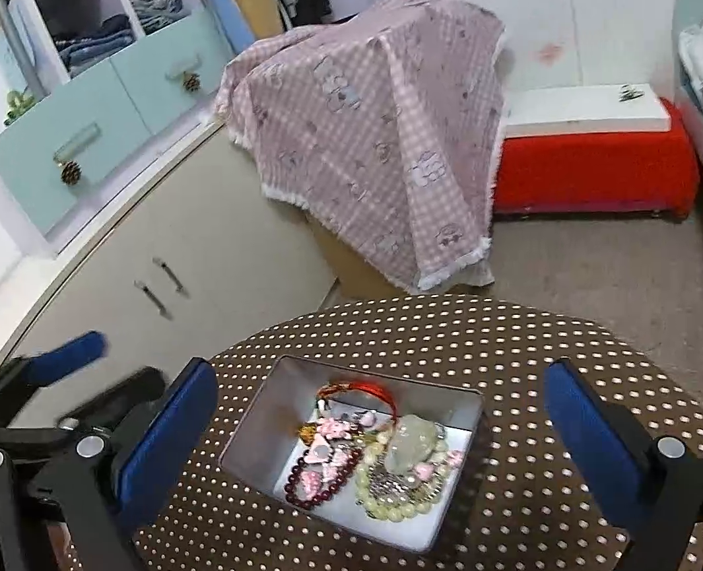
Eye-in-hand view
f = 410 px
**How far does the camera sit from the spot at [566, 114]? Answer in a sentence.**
Seen from the camera, the spot at [566, 114] lies at a depth of 107.2 cm.

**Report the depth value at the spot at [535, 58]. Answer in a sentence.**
The spot at [535, 58] sits 118.1 cm from the camera.

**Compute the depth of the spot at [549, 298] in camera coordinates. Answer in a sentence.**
From where the picture was taken, the spot at [549, 298] is about 111.4 cm away.

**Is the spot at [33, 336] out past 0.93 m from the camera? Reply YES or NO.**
NO

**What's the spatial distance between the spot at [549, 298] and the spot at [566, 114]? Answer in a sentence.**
Between the spot at [549, 298] and the spot at [566, 114], the distance is 58.3 cm.

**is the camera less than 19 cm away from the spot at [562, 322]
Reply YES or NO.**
NO

